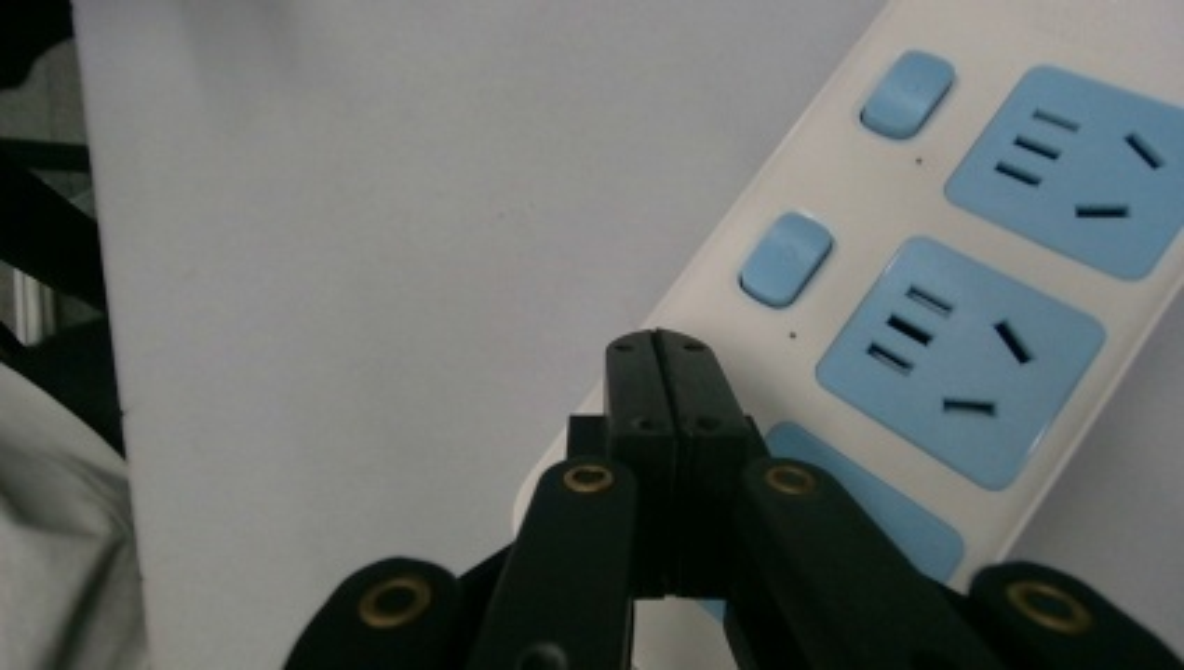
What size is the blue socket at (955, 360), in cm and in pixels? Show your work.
Physical size ≈ 3.4 cm
Edge pixels: (905, 439), (1009, 278)
Size in the image = √((1009 - 905)² + (439 - 278)²) = 192 px
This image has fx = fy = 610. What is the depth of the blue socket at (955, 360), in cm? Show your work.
Depth = focal length · physical size / size in the image = 610 · 3.4 / 192 = 10.8 cm
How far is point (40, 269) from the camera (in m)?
0.447
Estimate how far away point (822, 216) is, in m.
0.116
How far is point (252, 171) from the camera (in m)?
0.204
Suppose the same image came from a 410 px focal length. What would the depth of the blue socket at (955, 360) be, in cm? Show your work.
Depth = focal length · physical size / size in the image = 410 · 3.4 / 192 = 7.3 cm
